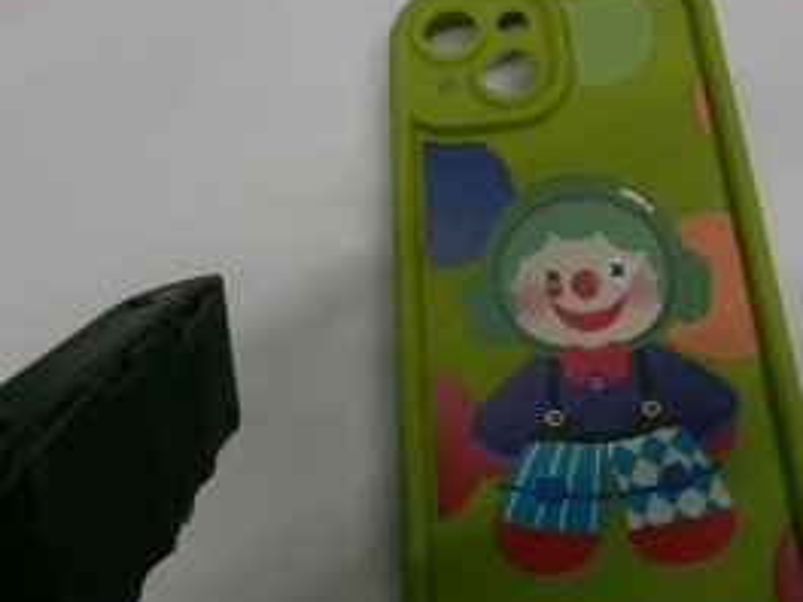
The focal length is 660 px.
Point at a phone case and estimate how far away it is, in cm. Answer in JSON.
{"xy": [612, 506], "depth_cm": 11.8}
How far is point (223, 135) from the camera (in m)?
0.161
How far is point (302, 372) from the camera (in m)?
0.141
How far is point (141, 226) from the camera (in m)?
0.155
